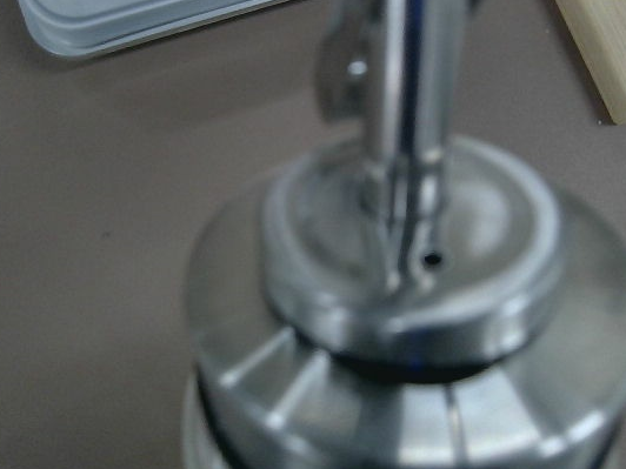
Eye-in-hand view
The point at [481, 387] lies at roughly 4.6 inches from the camera.
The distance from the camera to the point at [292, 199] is 5.3 inches.
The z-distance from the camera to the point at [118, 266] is 10.3 inches.
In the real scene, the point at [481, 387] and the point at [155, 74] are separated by 8.9 inches, point to point.
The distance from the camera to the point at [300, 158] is 11.0 inches.
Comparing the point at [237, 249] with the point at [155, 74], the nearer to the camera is the point at [237, 249].
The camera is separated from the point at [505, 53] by 11.9 inches.
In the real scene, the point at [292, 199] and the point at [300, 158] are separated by 5.8 inches, point to point.
